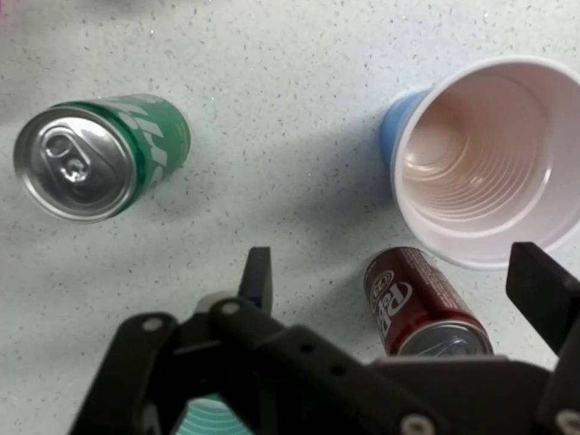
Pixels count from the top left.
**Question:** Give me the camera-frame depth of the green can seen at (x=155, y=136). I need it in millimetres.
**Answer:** 233mm

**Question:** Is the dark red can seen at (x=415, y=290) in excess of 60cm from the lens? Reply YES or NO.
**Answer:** NO

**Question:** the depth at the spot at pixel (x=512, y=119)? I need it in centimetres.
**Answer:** 22.7cm

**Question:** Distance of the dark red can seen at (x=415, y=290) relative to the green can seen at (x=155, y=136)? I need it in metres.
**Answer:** 0.171m

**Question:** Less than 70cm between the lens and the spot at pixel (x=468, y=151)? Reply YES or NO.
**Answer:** YES

